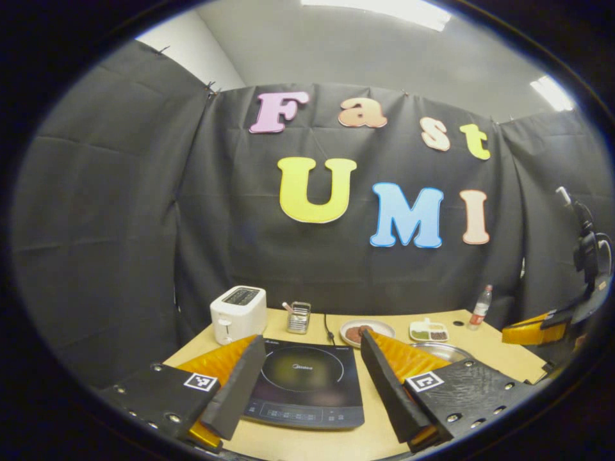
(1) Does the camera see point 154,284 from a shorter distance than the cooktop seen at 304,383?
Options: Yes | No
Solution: No
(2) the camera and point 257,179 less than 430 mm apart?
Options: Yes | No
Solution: No
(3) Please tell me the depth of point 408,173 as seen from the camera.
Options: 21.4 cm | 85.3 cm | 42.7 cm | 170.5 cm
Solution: 85.3 cm
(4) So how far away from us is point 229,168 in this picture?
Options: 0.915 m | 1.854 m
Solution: 0.915 m
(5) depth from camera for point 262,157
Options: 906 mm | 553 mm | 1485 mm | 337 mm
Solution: 906 mm
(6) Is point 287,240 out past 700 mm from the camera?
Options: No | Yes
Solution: Yes
